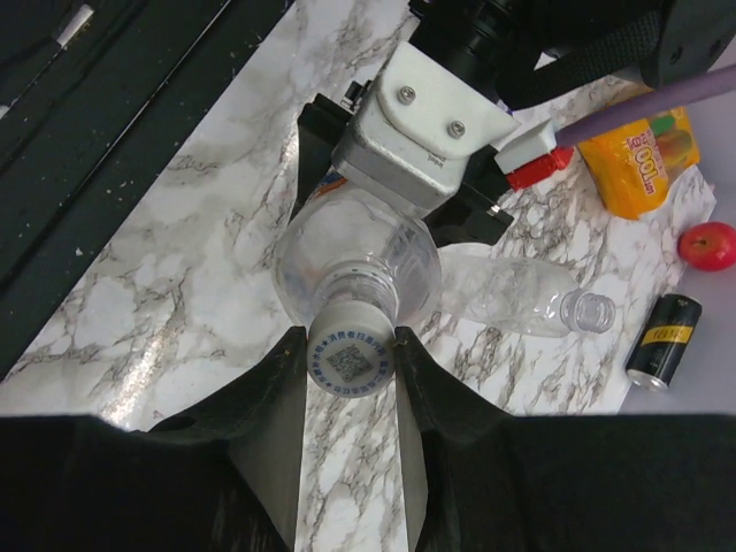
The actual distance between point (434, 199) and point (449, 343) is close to 386 mm.
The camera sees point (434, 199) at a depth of 154 mm.
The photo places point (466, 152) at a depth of 149 mm.
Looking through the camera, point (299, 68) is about 406 mm away.
